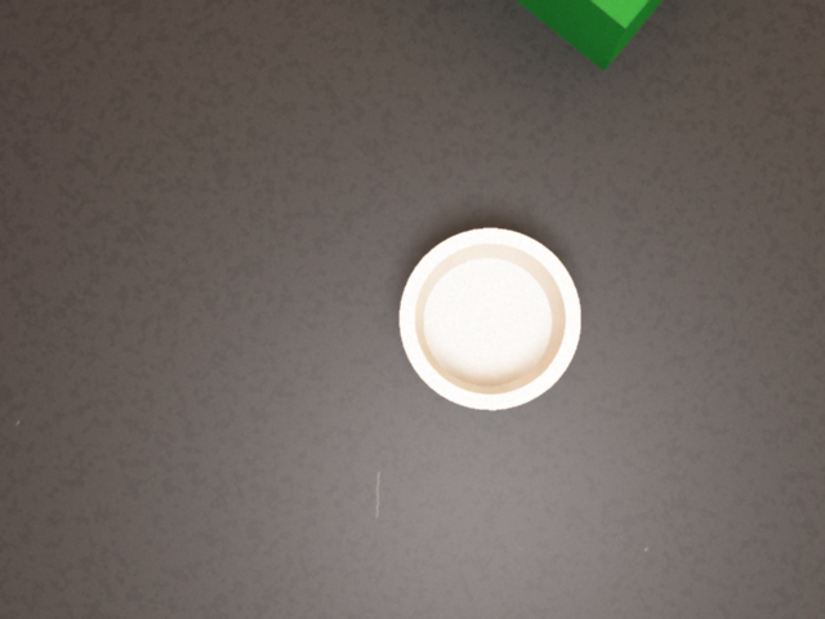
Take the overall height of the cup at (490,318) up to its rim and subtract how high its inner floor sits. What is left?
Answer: 3 centimetres
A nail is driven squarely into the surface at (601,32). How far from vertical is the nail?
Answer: 90°
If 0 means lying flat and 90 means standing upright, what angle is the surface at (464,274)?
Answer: 0°
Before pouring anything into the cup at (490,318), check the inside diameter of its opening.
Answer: 4 centimetres
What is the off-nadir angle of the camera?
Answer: 4°
